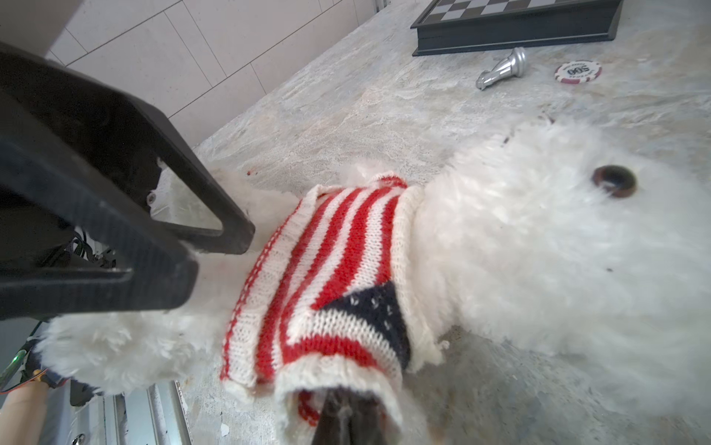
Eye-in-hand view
The spot at pixel 411,136 sits 12 in from the camera.
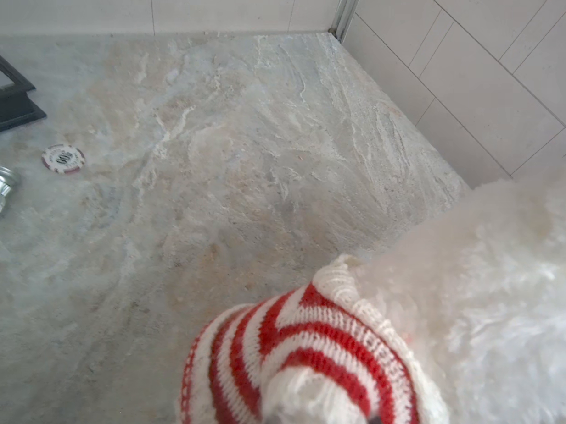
The spot at pixel 28,390 sits 11 in from the camera.
